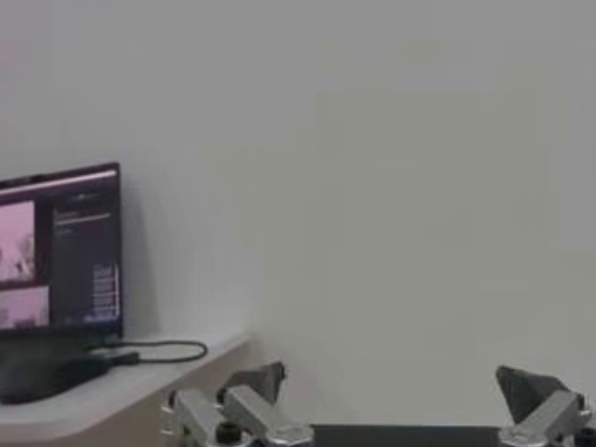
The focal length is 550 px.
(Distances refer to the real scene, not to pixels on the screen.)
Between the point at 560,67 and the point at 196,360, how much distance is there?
1.838ft

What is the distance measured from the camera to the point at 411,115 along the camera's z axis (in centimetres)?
70.9

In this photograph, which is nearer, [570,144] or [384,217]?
[570,144]

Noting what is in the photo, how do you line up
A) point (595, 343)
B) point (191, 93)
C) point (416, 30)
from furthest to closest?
point (191, 93) → point (416, 30) → point (595, 343)

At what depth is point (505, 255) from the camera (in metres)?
0.664

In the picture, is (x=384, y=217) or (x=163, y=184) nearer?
(x=384, y=217)

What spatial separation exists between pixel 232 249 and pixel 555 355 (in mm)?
462

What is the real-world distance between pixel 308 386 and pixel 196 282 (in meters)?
0.225

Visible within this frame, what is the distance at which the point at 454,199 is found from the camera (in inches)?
27.10

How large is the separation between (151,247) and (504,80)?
1.825 feet

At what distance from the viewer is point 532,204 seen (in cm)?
65.2

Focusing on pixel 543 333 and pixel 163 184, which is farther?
pixel 163 184

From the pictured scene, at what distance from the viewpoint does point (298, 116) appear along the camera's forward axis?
76.7 cm

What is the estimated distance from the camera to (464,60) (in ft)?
2.247

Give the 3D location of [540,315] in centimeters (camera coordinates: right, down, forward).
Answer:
(30.5, 11.5, 64.8)

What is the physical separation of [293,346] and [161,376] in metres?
0.231

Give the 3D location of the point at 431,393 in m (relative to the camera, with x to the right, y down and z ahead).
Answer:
(0.177, 0.225, 0.699)

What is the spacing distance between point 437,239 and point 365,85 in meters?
0.228

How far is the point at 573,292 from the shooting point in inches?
24.93

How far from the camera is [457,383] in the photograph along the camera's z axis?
686mm

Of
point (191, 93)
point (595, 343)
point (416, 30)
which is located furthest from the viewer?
point (191, 93)

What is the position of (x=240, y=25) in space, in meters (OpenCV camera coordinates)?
(-0.078, -0.280, 0.799)

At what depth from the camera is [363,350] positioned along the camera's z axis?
0.733 meters
